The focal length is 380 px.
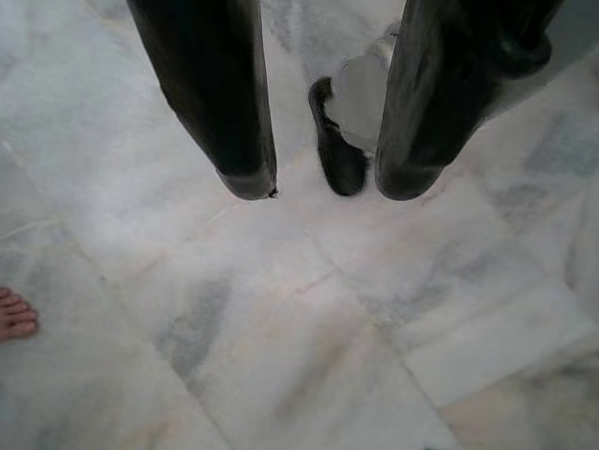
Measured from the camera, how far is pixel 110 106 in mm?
629

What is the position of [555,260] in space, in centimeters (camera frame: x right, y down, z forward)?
(43.8, 6.1, 64.4)

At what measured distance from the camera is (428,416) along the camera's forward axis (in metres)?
0.646

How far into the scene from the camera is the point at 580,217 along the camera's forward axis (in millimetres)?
644

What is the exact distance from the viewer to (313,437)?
64.3 centimetres

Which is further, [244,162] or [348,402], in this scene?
[348,402]

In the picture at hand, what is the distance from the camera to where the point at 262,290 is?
637 mm

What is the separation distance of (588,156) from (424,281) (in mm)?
354

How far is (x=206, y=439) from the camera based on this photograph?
25.19 inches

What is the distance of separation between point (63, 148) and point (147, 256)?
0.226 m

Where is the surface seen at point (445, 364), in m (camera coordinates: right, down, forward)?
(0.250, 0.238, 0.645)

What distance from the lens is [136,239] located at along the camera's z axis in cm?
63.5

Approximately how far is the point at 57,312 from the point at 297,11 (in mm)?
641

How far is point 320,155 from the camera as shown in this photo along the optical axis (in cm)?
63.3

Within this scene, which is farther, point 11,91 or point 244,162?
point 11,91

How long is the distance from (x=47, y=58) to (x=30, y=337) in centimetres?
46.4

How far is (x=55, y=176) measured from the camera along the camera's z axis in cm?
63.3

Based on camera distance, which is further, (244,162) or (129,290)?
(129,290)

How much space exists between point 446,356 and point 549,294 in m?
0.208

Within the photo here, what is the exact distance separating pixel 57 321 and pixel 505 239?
768 millimetres

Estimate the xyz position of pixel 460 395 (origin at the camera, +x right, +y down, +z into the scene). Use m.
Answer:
(0.278, 0.294, 0.647)
